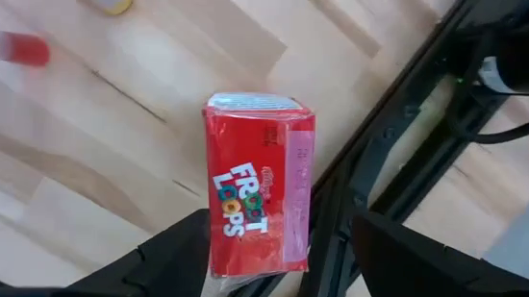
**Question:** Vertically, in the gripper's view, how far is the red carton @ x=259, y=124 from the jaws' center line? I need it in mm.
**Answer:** 33 millimeters up

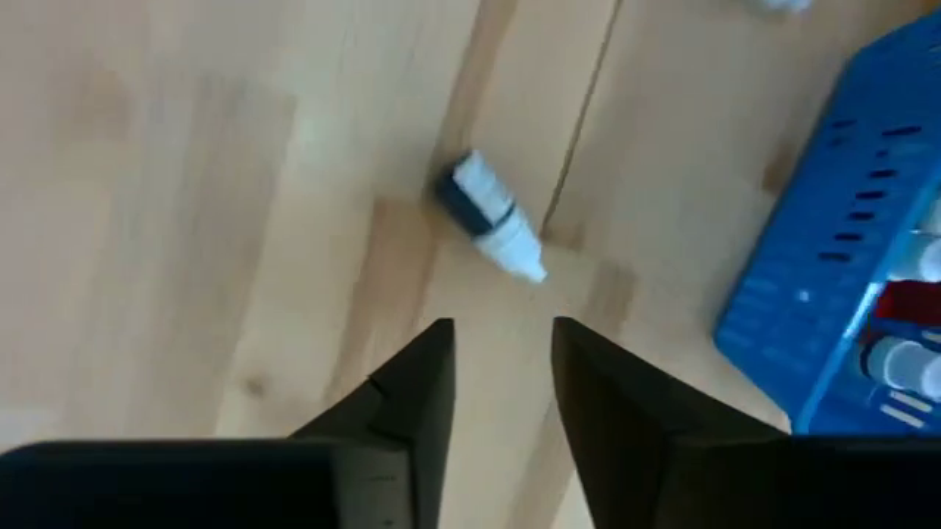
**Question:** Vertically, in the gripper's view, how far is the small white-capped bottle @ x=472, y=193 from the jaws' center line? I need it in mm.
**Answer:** 25 millimeters up

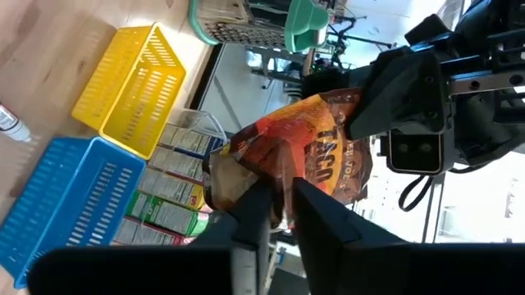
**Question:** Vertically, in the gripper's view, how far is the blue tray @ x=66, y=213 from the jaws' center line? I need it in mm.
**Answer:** 140 millimeters down

